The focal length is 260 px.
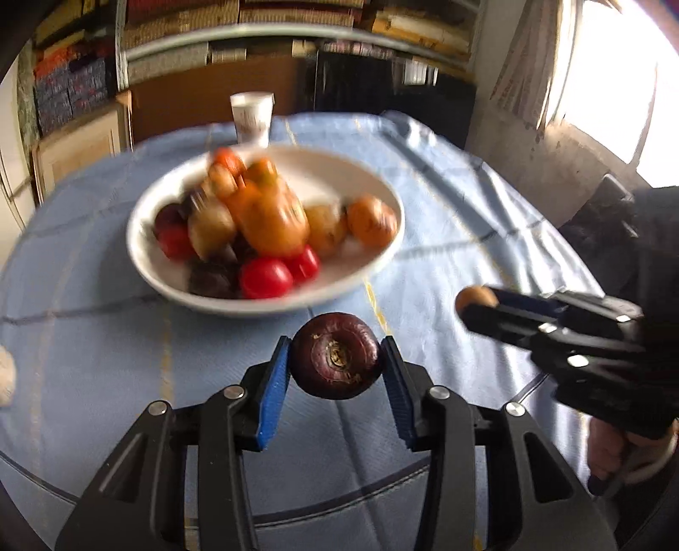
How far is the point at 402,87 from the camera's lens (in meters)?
1.010

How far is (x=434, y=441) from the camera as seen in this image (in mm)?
63

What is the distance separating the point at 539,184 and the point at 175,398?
1.627m

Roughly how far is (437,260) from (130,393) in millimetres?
283

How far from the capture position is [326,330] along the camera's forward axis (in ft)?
0.382

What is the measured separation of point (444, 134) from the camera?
4.126 feet

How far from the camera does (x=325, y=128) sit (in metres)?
0.462

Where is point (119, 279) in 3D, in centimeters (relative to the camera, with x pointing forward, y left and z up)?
(17.9, 19.9, 0.0)

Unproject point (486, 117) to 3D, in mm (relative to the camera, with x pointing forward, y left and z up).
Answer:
(1159, -914, 986)

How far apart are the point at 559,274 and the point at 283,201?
0.346m

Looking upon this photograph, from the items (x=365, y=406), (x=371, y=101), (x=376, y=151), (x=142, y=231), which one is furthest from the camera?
(x=371, y=101)

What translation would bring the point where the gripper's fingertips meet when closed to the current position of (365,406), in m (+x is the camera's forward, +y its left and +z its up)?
(0.015, -0.018, -0.043)

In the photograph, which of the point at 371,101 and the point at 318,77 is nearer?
the point at 318,77

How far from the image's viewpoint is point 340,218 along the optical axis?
18.8cm

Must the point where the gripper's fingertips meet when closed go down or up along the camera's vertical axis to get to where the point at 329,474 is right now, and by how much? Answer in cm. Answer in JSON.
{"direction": "down", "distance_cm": 7.4}

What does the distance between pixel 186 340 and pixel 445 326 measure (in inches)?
7.65

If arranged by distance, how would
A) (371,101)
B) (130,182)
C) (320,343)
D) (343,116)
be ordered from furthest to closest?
(371,101) → (343,116) → (130,182) → (320,343)

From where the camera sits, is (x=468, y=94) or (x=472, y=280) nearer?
(x=472, y=280)

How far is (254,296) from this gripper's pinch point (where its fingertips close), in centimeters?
5.6

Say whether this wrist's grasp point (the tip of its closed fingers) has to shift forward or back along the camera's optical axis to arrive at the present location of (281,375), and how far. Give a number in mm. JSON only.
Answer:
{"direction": "back", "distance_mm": 31}

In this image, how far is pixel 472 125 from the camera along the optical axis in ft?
4.199

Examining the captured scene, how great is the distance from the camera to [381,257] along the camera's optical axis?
0.580ft

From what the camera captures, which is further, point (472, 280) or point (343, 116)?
point (343, 116)

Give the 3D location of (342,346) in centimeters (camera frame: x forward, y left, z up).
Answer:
(11.5, -0.3, -3.0)

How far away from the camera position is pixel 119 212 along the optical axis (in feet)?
0.790

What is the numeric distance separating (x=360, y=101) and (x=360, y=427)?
1.284 m

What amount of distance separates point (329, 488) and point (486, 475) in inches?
3.56
